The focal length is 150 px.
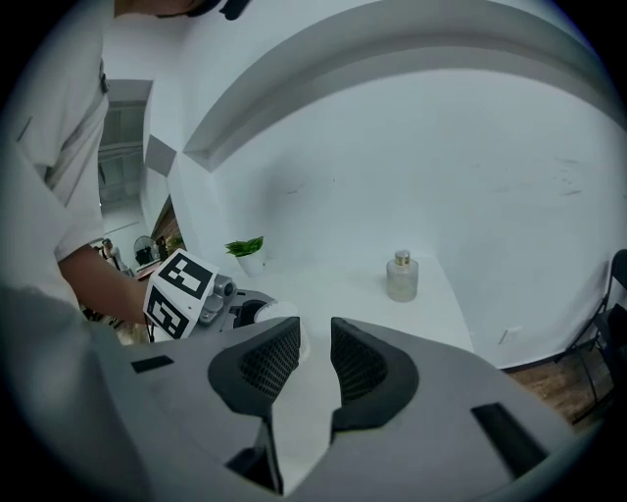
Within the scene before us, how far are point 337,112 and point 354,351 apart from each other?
0.582 meters

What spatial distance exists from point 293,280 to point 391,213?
0.384m

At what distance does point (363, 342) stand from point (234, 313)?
0.563 feet

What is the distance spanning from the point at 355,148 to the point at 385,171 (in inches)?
4.61

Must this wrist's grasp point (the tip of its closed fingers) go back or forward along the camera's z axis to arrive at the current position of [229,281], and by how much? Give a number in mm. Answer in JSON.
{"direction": "forward", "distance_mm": 69}

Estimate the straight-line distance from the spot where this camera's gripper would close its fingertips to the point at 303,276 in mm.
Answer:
405

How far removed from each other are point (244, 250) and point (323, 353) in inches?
19.07

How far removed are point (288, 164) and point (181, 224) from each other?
3.131ft

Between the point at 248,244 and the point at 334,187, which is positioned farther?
the point at 248,244

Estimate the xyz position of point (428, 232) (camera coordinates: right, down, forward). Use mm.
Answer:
(344, -43, 379)

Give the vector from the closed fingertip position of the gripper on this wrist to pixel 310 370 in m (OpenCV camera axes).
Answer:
(0.001, 0.145, 0.092)

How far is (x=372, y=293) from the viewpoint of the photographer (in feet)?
1.103

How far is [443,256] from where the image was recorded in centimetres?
37.4

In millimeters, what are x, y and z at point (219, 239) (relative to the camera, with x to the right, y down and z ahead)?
(-611, -49, 868)

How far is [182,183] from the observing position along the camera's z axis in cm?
65.5

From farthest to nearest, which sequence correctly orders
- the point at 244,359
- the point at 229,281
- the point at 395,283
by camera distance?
1. the point at 395,283
2. the point at 229,281
3. the point at 244,359

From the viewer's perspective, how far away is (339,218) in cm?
50.3

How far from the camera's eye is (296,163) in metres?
0.508

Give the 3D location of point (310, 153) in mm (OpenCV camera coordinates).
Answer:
(-14, -330, 470)

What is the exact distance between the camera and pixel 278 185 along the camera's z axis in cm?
58.0

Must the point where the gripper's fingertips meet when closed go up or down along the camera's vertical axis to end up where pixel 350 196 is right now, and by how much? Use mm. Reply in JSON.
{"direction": "up", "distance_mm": 218}

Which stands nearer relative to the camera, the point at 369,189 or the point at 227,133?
the point at 369,189

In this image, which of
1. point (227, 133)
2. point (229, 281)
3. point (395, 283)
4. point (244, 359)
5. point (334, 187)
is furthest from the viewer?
point (227, 133)

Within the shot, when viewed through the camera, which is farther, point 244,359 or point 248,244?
point 248,244

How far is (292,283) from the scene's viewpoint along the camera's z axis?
477 mm

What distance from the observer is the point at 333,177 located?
46.6 centimetres

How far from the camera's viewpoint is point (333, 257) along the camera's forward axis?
568 millimetres
